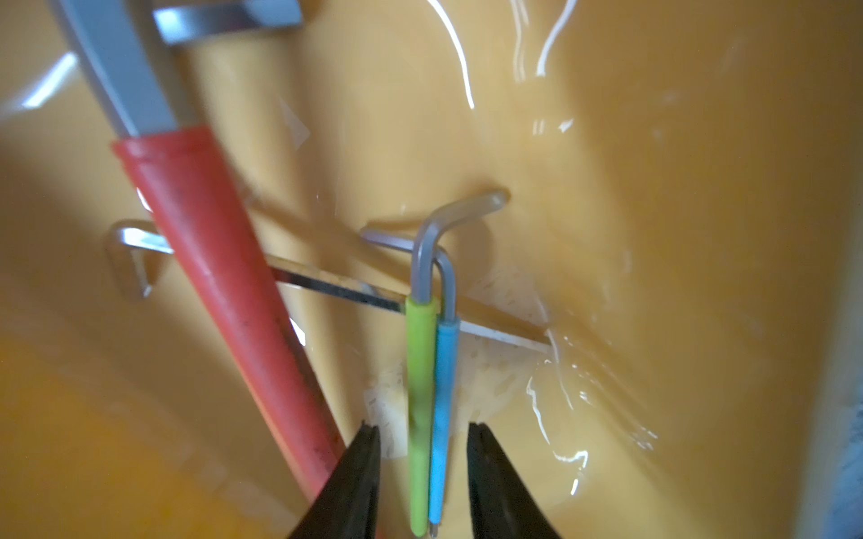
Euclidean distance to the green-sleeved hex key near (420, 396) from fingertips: 13 millimetres.
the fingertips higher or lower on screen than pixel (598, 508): Higher.
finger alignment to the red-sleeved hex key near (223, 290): Left: 41 millimetres, then up: 57 millimetres.
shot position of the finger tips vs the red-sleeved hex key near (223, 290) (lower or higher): Lower.
